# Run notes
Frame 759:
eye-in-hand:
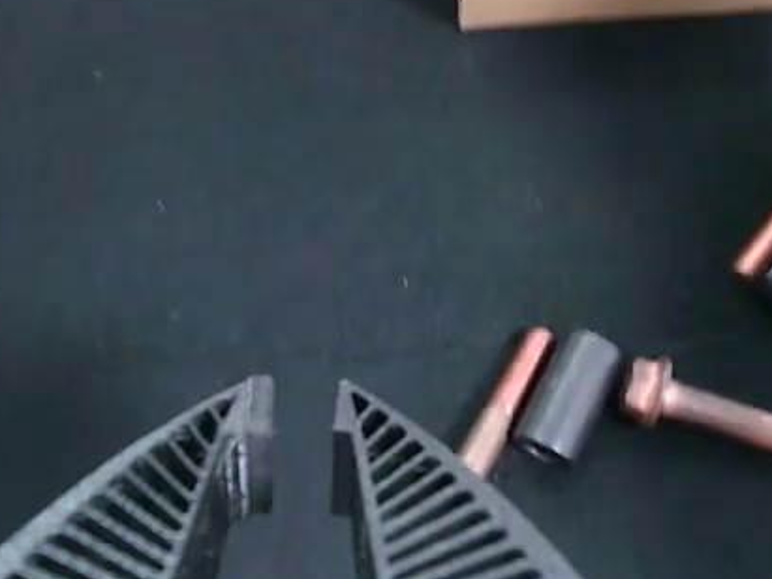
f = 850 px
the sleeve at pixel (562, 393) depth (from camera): 0.224 m
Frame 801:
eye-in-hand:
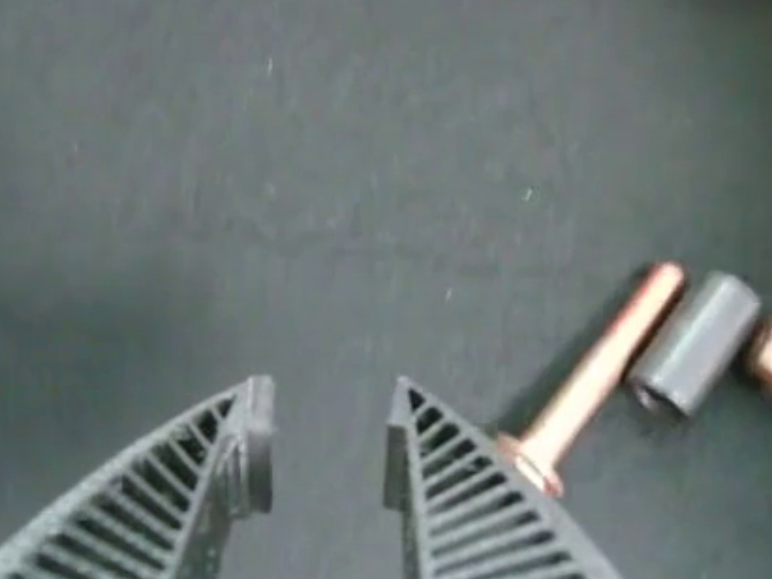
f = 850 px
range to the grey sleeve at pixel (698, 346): 0.204 m
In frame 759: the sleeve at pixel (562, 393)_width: 0.017 m
